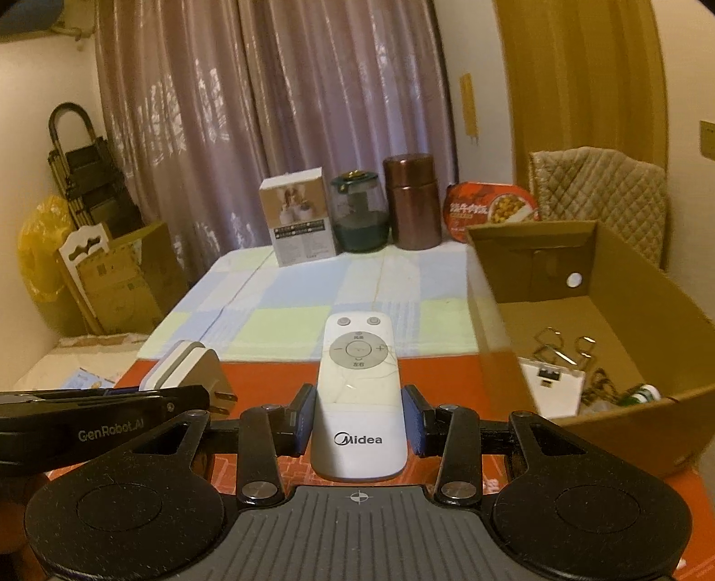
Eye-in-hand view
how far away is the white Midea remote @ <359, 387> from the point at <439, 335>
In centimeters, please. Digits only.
33.9
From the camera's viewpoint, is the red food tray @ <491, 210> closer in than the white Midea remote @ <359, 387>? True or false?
False.
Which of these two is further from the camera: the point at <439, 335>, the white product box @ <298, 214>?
white product box @ <298, 214>
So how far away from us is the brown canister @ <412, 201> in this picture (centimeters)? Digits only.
67.1
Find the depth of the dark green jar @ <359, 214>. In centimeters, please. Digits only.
70.6
